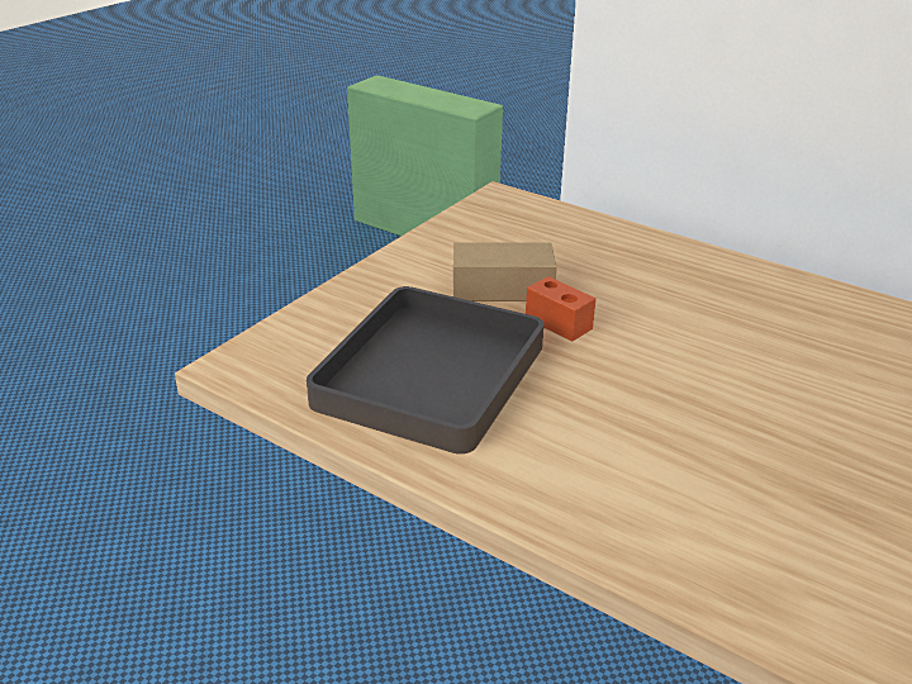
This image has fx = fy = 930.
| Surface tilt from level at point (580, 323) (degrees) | 90 |
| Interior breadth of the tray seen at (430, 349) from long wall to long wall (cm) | 16.2 |
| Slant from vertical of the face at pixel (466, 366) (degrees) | 90 |
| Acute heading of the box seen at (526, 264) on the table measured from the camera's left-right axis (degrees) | 1 |
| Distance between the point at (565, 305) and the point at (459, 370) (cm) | 13.5 |
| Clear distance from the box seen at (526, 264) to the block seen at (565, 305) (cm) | 1.0 |
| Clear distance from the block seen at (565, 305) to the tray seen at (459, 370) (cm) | 2.5 |
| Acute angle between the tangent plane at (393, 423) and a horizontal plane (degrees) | 90 |
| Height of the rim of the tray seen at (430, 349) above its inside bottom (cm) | 2.4 |
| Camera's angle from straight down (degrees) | 57 |
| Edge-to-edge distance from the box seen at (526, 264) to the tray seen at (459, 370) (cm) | 3.5 |
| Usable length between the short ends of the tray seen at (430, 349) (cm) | 19.4 |
